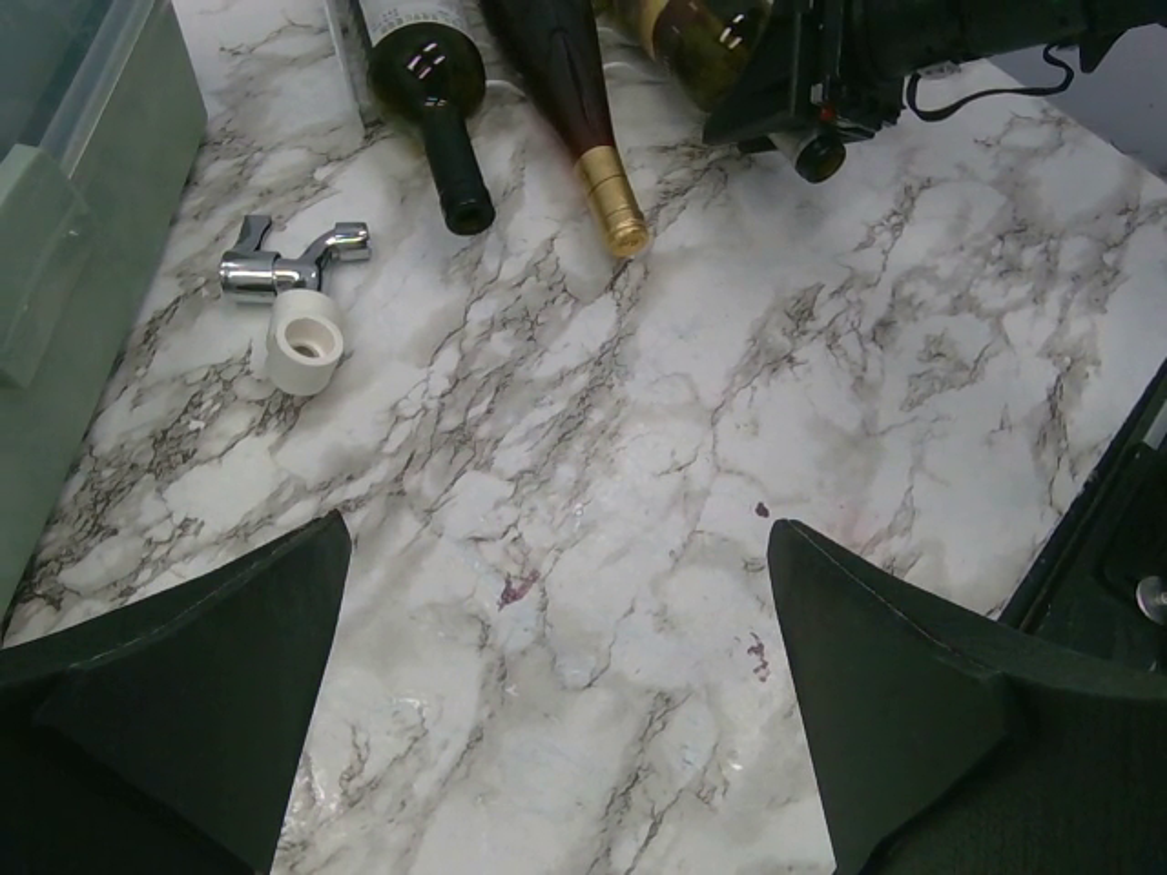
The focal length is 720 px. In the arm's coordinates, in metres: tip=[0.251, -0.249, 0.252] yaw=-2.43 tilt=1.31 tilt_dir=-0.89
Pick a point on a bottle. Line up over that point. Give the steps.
Bottle: at (427, 73)
Spot straight below the gripper: (525, 680)
Offset right in the image ≈ -0.072 m
Offset up in the image ≈ 0.333 m
Image right, in the arm's axes = (cos(yaw), sin(yaw)) = (cos(-2.43), sin(-2.43)) = (-0.757, -0.653)
Image up, in the arm's axes = (-sin(yaw), cos(yaw)) = (0.653, -0.757)
Move = offset right × image right + offset up × image up = -0.072 × (-0.757, -0.653) + 0.333 × (0.653, -0.757) = (0.272, -0.205) m
New position = tip + move = (0.251, -0.249) + (0.272, -0.205) = (0.523, -0.454) m
Length of the move = √(0.272² + (-0.205)²) = 0.341 m
Lined up to begin with (within 0.02 m)? 0.341 ≥ 0.02, so no
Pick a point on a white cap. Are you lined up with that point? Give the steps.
White cap: at (305, 338)
Spot straight below the gripper: (525, 680)
Offset right in the image ≈ -0.123 m
Offset up in the image ≈ 0.165 m
Image right, in the arm's axes = (cos(yaw), sin(yaw)) = (cos(-2.43), sin(-2.43)) = (-0.757, -0.653)
Image up, in the arm's axes = (-sin(yaw), cos(yaw)) = (0.653, -0.757)
Move = offset right × image right + offset up × image up = -0.123 × (-0.757, -0.653) + 0.165 × (0.653, -0.757) = (0.201, -0.045) m
New position = tip + move = (0.251, -0.249) + (0.201, -0.045) = (0.452, -0.294) m
Length of the move = √(0.201² + (-0.045)²) = 0.206 m
Lined up (within 0.02 m)? 0.206 ≥ 0.02, so no
